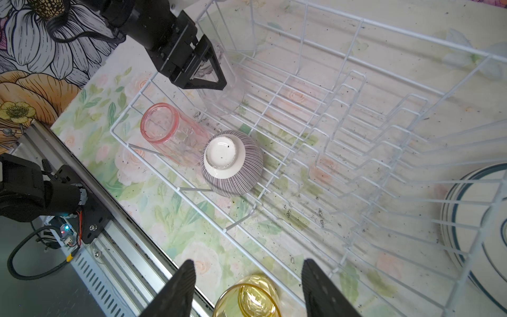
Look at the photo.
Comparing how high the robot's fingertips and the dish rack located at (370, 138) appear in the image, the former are lower.
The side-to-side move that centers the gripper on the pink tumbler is 10.6 centimeters left.
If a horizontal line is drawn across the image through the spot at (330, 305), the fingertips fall above it.
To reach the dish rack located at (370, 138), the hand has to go right.
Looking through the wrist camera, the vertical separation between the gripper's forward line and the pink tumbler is 1.0 centimeters up.
